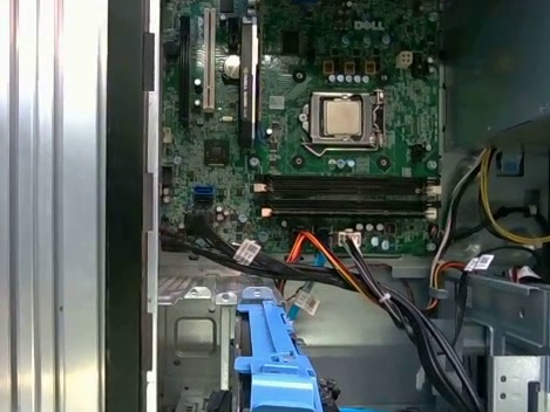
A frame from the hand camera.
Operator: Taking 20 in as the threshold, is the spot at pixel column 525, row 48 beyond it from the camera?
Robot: No.
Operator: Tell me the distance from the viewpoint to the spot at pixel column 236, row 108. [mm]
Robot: 406 mm.
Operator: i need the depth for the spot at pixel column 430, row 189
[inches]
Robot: 15.9 in.
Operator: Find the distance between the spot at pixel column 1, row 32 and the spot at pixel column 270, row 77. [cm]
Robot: 24.7 cm.
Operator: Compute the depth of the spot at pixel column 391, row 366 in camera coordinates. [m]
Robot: 0.428 m.
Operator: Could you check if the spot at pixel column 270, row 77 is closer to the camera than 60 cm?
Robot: Yes.
